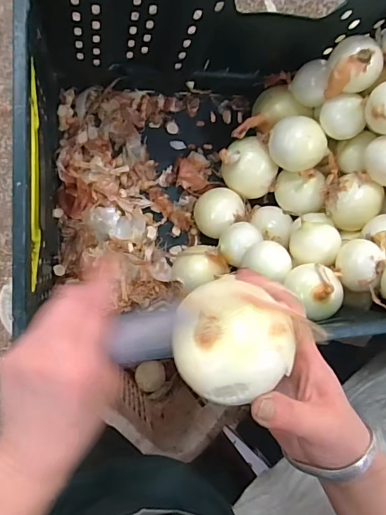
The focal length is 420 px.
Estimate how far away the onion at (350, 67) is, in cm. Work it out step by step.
Opposite edges: (354, 35), (354, 93)
Real span ≈ 7.9 cm
Apparent span = 93 - 35 = 58 px
Depth = focal length · real span / apparent span = 420 · 7.9 / 58 = 57.2 cm
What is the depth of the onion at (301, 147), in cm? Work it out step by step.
Opposite edges: (267, 143), (327, 143)
Real span ≈ 9.3 cm
Apparent span = 327 - 267 = 60 px
Depth = focal length · real span / apparent span = 420 · 9.3 / 60 = 65.1 cm
